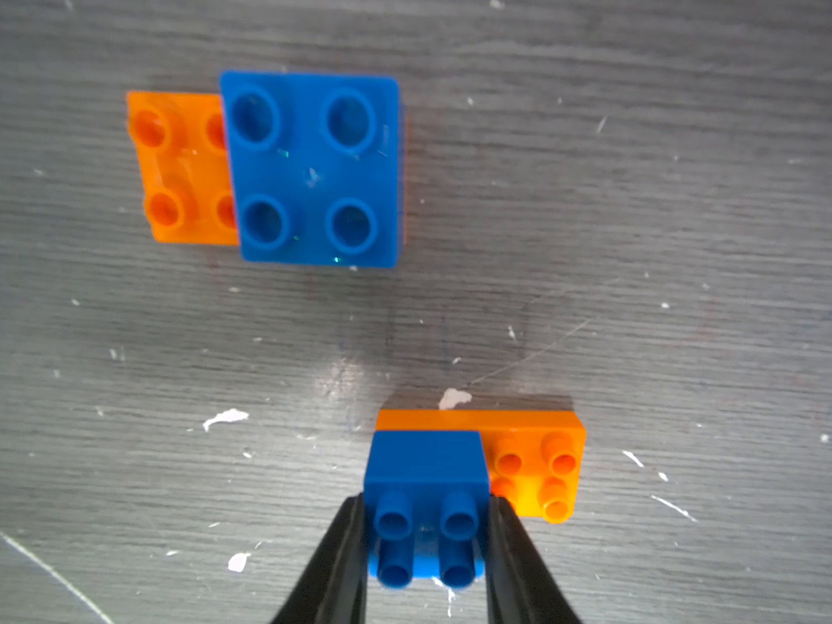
Input: To get my fingers lined up with the free blue brick at x=425, y=473, which way and how far do I move sideways?
Output: 0.4 centimeters to the left
Input: In the photo, does the longer orange brick at x=176, y=122 appear to the left of the hand? Yes or no?
Output: yes
Input: Camera-to-longer orange brick at x=176, y=122 range?
Output: 7.8 centimeters
Input: up or down in the cam view to aim at the longer orange brick at x=176, y=122
Output: up
